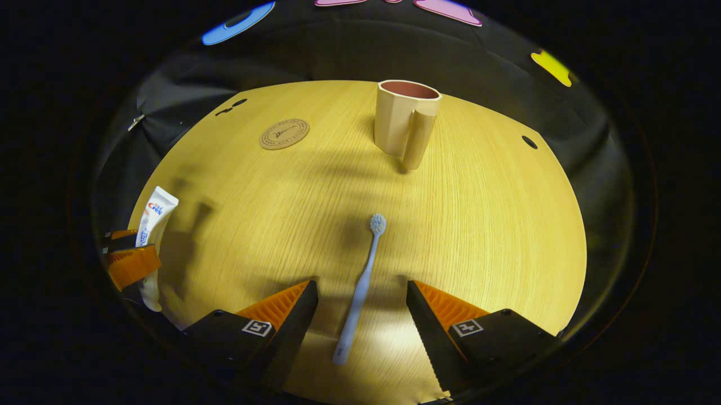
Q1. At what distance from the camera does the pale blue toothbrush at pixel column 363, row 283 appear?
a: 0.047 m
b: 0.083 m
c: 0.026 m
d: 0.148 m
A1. d: 0.148 m

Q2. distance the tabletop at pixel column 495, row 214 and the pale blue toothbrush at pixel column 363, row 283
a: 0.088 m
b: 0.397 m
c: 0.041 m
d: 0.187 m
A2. d: 0.187 m

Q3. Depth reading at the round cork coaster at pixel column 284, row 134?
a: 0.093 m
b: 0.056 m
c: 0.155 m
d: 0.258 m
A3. d: 0.258 m

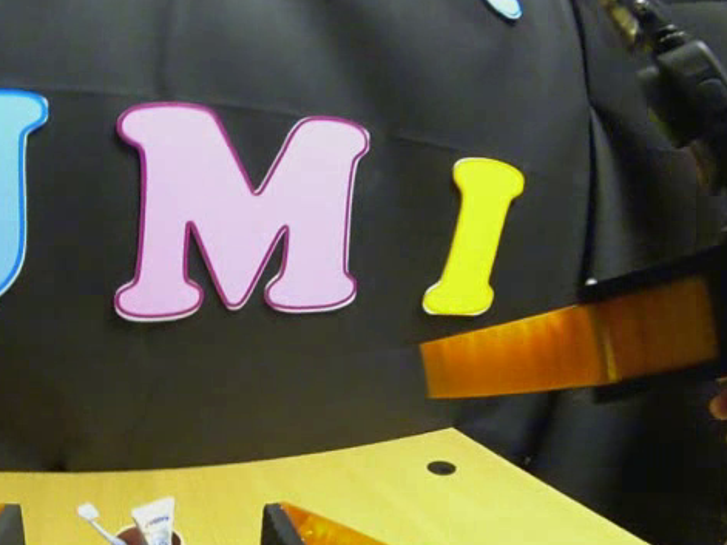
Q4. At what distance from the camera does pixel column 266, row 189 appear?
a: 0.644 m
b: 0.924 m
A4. a: 0.644 m

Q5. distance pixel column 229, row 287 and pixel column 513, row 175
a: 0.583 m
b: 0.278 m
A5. a: 0.583 m

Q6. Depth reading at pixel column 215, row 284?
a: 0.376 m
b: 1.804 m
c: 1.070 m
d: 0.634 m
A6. d: 0.634 m

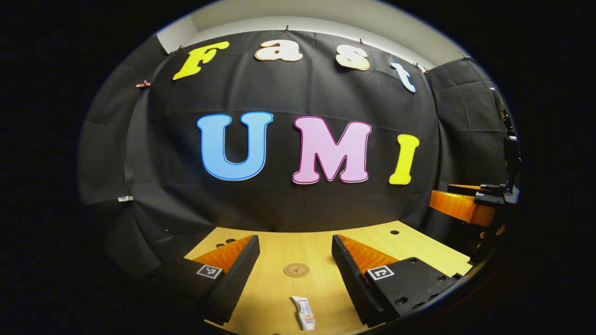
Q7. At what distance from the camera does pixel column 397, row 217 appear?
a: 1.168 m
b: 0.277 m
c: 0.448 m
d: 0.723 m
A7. d: 0.723 m

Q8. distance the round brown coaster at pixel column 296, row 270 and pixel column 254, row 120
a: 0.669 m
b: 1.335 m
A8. a: 0.669 m

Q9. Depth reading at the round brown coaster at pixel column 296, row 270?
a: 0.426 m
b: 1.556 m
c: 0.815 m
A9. a: 0.426 m

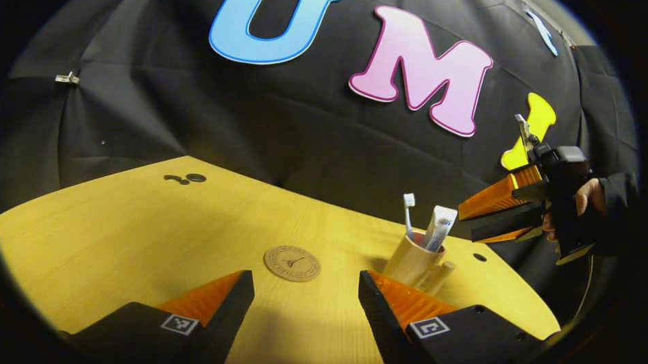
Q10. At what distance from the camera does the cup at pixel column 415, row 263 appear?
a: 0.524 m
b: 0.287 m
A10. b: 0.287 m

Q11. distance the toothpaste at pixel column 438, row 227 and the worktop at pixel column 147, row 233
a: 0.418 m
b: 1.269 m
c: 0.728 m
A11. a: 0.418 m

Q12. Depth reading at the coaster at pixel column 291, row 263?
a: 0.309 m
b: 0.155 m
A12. a: 0.309 m

